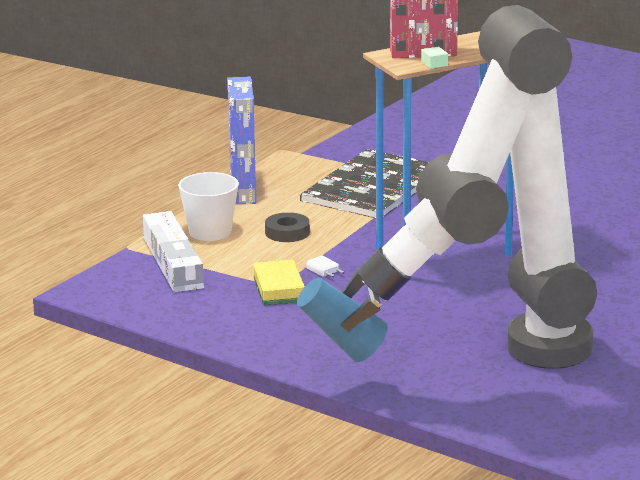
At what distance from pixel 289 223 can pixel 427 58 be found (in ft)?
1.36

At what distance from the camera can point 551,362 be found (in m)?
2.94

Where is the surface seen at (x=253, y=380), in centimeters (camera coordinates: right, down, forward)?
(-8.9, 18.8, 295.6)

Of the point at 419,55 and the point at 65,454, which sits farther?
the point at 65,454

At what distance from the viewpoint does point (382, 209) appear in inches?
127.36

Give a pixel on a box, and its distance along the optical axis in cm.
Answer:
(173, 251), 320.2 cm

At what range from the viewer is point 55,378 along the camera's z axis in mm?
4867

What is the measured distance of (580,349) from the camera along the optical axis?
9.661 ft

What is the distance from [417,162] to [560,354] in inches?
27.73

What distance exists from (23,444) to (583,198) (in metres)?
1.62

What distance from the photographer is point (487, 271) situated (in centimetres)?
322.1

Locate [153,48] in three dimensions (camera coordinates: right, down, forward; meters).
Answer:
(-0.486, -0.560, 6.466)

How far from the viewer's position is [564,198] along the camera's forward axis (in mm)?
2875

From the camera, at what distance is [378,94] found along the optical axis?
3.16 meters

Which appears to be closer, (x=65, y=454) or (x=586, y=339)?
(x=586, y=339)

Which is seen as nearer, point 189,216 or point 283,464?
point 189,216

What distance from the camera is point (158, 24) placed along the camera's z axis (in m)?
6.42

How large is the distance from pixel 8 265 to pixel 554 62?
112.18 inches

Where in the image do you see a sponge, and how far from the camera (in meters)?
(278,282), 3.138 meters
